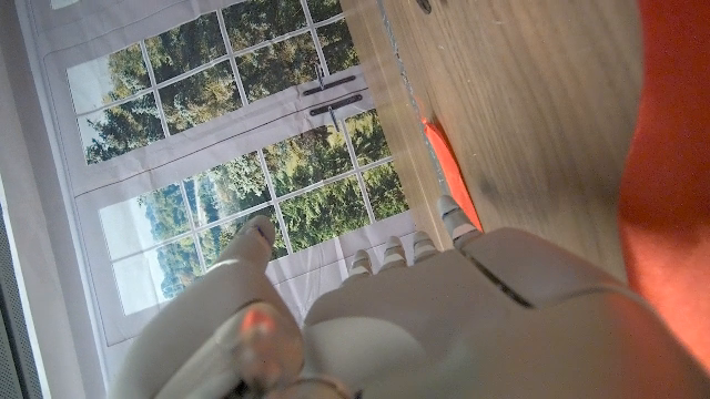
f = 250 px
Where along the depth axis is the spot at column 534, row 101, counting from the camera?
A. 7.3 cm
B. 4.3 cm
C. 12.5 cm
C
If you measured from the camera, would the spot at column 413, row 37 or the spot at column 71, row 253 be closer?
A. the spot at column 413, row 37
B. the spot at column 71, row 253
A
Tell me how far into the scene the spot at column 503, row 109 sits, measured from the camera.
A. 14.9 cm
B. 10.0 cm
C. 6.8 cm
A
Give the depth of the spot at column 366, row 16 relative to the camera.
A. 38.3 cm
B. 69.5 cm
A
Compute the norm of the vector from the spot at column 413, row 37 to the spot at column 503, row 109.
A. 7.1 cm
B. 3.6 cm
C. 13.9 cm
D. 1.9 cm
C
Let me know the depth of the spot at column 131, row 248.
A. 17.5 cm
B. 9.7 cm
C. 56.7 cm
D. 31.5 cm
C
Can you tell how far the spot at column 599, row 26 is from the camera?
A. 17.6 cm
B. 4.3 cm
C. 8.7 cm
C
